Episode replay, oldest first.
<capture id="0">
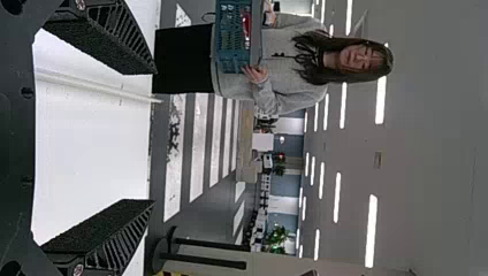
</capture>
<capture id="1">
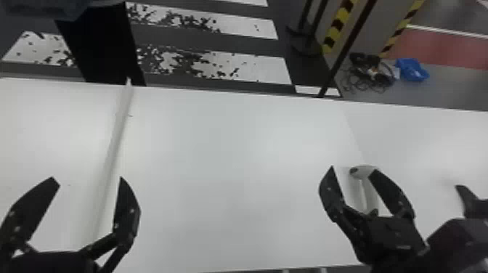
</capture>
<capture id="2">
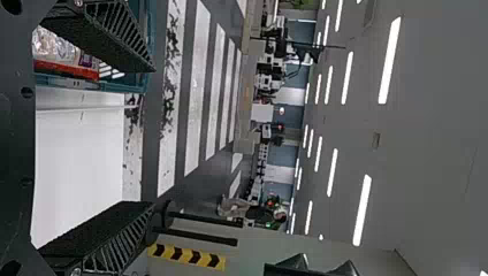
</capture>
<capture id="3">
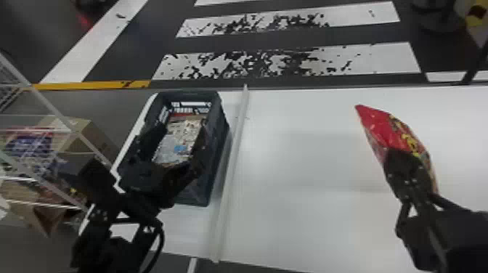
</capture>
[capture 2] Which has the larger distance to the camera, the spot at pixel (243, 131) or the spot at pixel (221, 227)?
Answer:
The spot at pixel (243, 131)
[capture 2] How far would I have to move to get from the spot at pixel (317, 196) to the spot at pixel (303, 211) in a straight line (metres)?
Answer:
2.4 metres
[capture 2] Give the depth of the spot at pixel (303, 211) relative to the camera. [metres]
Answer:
9.8 metres
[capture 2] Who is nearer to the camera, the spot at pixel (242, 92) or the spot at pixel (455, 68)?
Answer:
The spot at pixel (455, 68)
